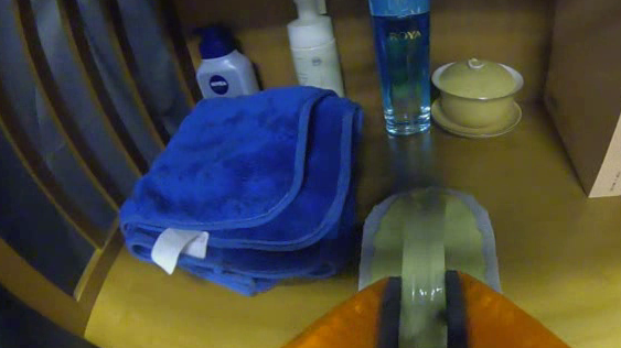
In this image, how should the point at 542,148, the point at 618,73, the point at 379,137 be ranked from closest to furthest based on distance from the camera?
the point at 618,73 < the point at 542,148 < the point at 379,137

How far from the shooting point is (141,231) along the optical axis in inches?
9.69

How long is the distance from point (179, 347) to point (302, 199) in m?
0.16

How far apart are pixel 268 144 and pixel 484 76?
0.19 metres

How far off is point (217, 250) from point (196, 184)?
0.05m

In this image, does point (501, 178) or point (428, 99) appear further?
point (428, 99)

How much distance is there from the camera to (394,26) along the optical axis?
0.26 meters

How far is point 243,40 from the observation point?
1.210 feet

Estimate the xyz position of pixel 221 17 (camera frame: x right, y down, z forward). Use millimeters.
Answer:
(-109, -188, 354)

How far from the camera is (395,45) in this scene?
274 millimetres

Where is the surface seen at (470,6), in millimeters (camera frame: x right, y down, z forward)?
(145, -186, 286)

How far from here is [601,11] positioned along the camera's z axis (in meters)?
0.17

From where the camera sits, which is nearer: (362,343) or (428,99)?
(362,343)

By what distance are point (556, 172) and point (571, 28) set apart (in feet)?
0.50

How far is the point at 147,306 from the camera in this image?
24.9cm

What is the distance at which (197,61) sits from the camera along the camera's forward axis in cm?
40.6

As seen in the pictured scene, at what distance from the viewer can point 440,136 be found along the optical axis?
12.98 inches

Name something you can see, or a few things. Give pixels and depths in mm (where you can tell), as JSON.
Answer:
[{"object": "blue glass bottle", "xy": [399, 51]}, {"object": "folded blue towel", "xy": [248, 185], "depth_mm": 234}, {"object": "pale flat packet", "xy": [425, 246]}]
